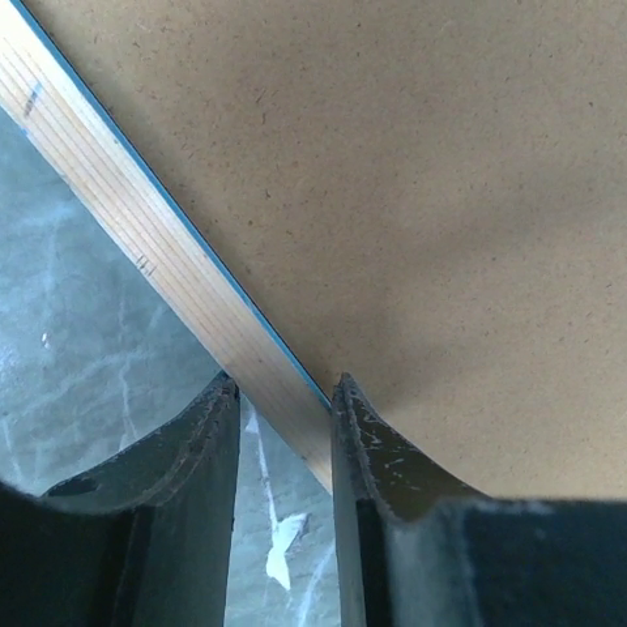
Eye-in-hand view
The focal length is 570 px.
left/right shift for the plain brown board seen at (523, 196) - Right by 6.2 cm
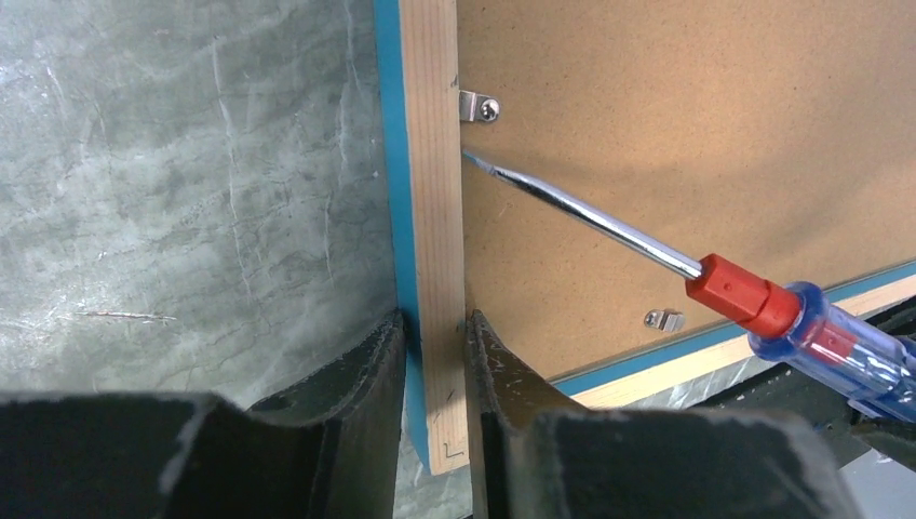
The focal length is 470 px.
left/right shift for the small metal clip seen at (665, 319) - Right by 9.2 cm
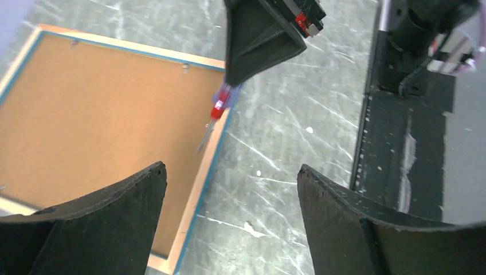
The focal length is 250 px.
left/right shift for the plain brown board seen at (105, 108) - Left by 23.6 cm
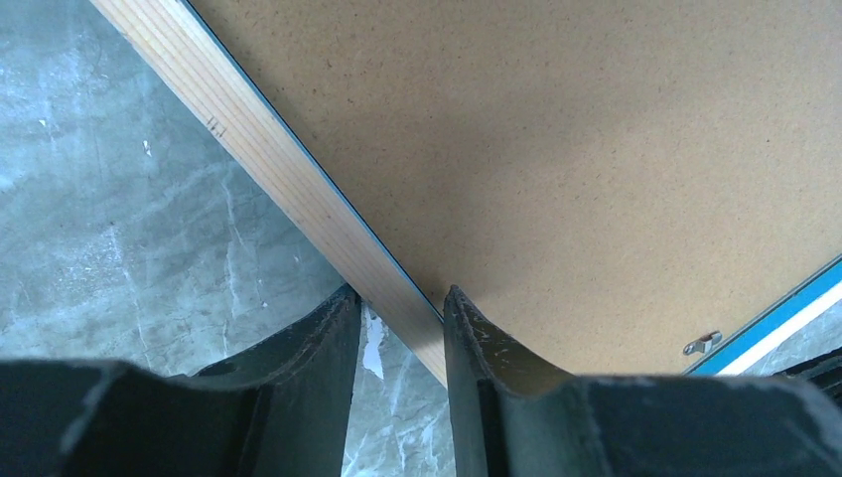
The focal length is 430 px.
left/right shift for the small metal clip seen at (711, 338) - Right by 15.8 cm
